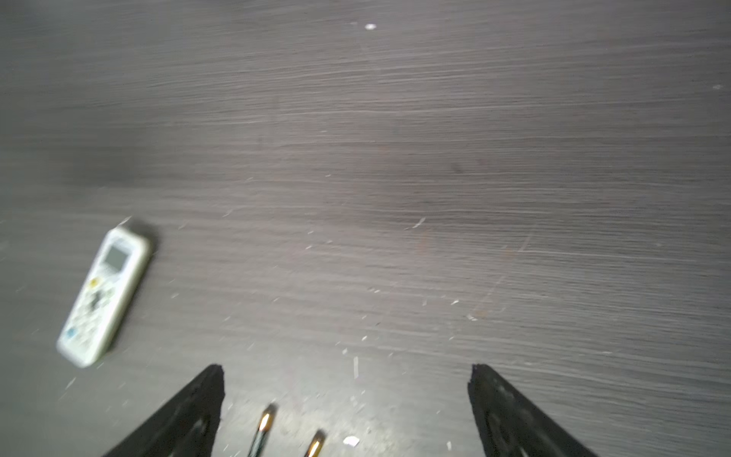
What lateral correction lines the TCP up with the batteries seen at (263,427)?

Roughly 3.1 inches to the left for the batteries seen at (263,427).

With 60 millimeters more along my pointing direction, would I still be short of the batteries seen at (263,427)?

Yes.

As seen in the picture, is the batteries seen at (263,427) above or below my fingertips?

In the picture, the batteries seen at (263,427) is below the fingertips.

